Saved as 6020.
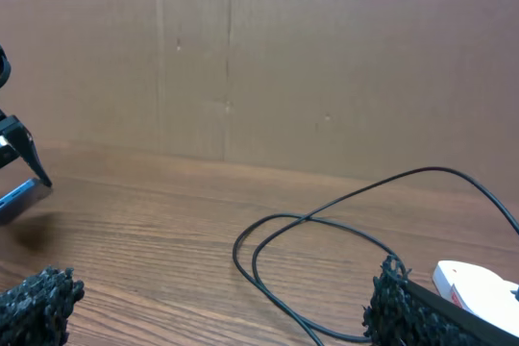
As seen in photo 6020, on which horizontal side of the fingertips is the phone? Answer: left
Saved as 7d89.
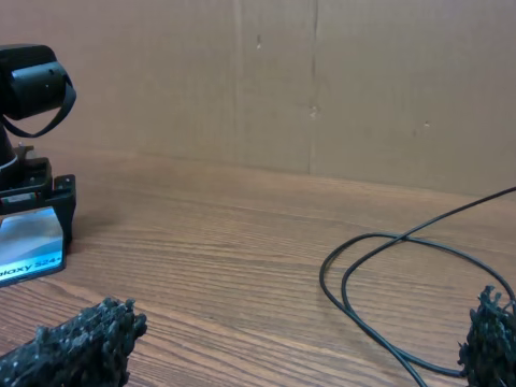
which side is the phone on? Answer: left
